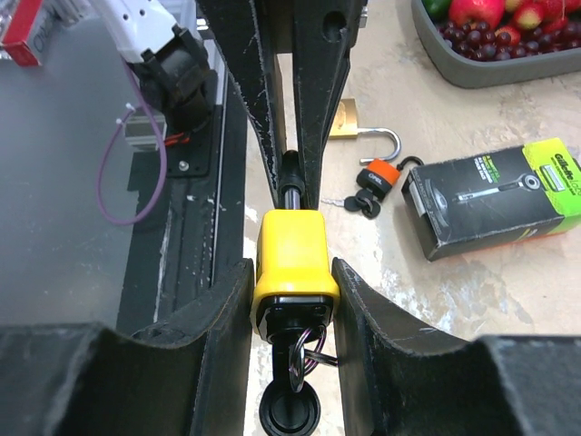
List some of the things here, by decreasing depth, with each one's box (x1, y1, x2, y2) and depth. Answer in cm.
red white box: [0, 0, 55, 66]; 57.4 cm
red apple: [496, 25, 521, 45]; 52.4 cm
red apple: [542, 16, 569, 34]; 52.0 cm
dark grape bunch: [439, 21, 581, 62]; 50.8 cm
gray fruit basket: [411, 0, 581, 88]; 50.5 cm
black Gillette razor box: [402, 138, 581, 261]; 38.5 cm

